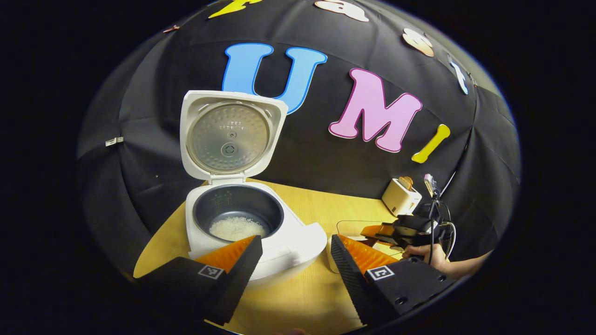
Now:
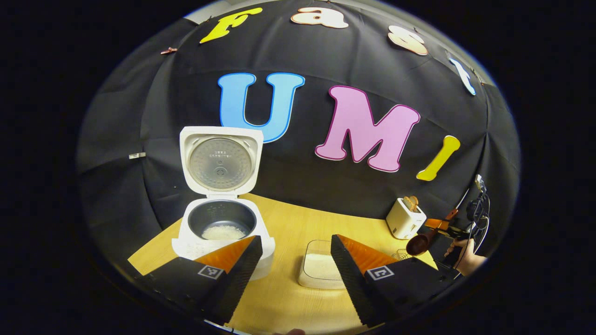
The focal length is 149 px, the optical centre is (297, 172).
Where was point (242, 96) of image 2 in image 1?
[255, 66]
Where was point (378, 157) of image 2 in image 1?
[384, 138]
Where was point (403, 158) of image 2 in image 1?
[405, 141]
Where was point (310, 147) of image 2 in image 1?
[324, 124]
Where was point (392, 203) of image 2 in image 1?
[387, 183]
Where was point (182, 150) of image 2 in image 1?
[183, 121]
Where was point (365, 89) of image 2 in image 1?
[381, 76]
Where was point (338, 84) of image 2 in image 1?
[358, 67]
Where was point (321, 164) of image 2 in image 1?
[332, 143]
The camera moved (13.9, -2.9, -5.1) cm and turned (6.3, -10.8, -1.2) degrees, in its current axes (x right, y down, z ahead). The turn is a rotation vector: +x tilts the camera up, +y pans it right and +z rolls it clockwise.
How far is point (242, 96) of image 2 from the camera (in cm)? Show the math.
Same point in image 1: (255, 66)
Lens distortion: too large to triangulate
Estimated depth ≈ 45.2 cm
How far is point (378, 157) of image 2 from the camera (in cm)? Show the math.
Same point in image 1: (384, 138)
Lens distortion: too large to triangulate
Estimated depth ≈ 50.8 cm
